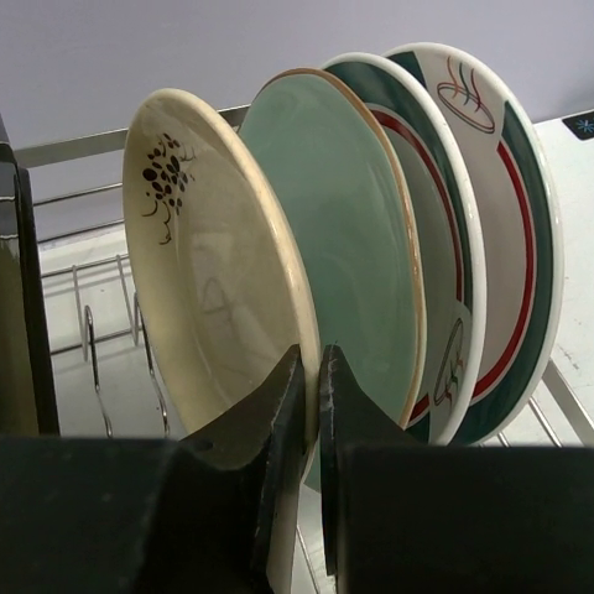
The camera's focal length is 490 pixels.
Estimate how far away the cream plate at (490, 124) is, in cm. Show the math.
Physical size ≈ 14.3 cm
Edges: (458, 51), (521, 408)
Apparent size = √((521 - 458)² + (408 - 51)²) = 363 px
Depth = focal length · physical size / apparent size = 490 · 14.3 / 363 = 19.3 cm
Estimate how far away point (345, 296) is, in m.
0.203
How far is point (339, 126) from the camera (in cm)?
18.8
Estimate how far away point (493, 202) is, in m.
0.200
